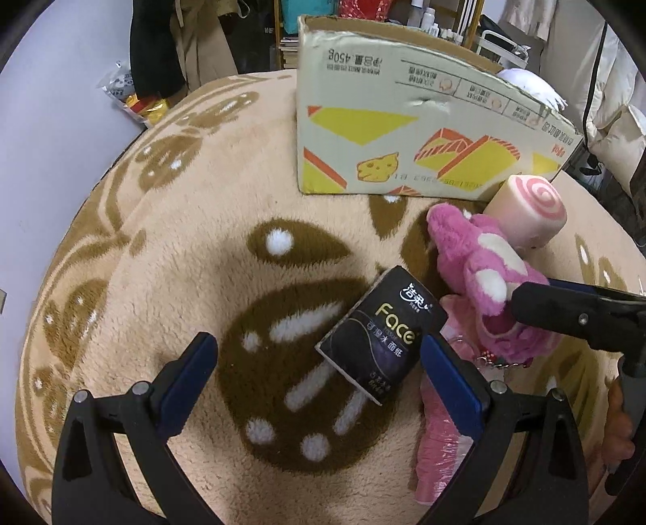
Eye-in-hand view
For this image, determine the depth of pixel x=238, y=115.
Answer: Around 9.3 inches.
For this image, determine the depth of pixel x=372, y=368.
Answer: Around 4.5 inches.
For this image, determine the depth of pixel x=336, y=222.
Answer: Around 6.5 inches.
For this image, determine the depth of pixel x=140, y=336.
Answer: Around 4.9 inches.
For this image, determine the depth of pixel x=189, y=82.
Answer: Around 25.6 inches.
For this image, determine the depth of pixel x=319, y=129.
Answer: Around 4.8 inches.
